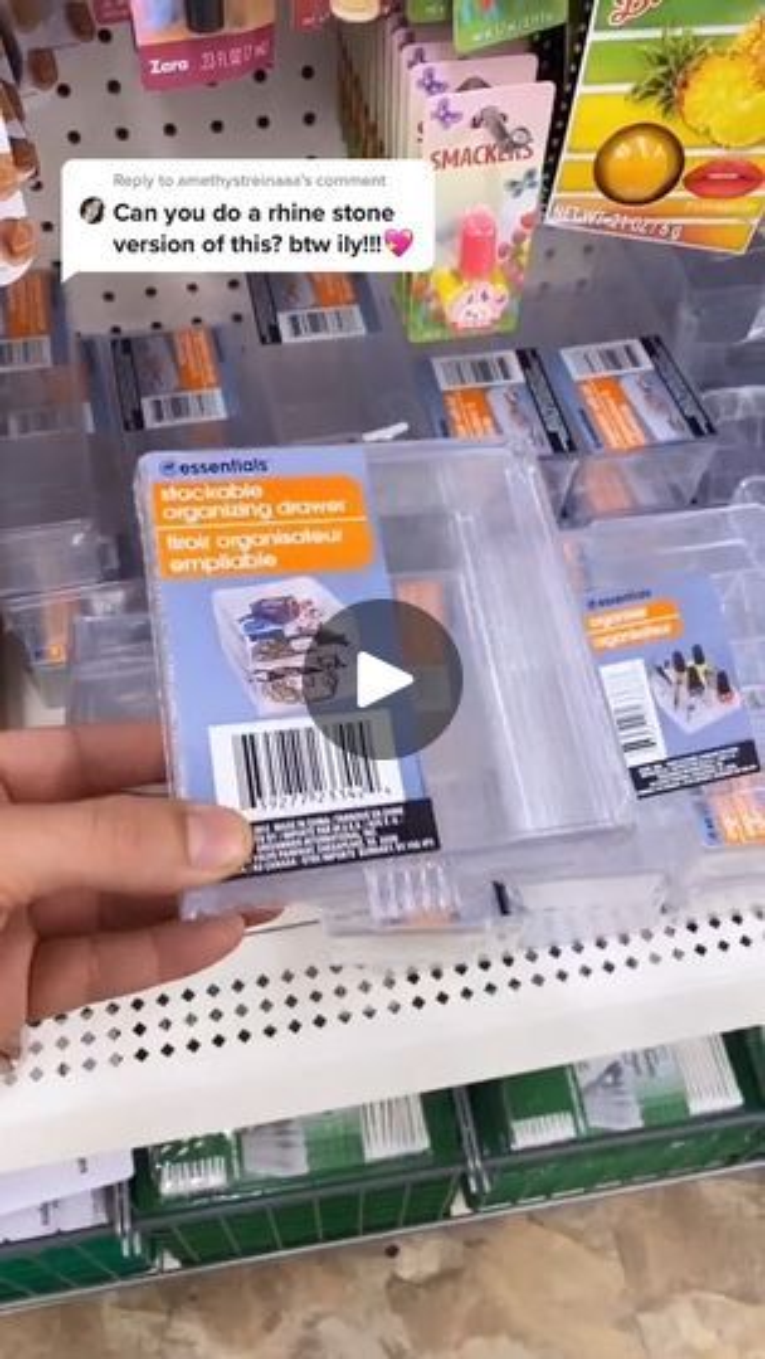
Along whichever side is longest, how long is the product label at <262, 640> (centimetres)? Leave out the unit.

12.9

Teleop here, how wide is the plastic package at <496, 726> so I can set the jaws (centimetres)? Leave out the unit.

16.2

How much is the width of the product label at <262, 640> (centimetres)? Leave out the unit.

7.3

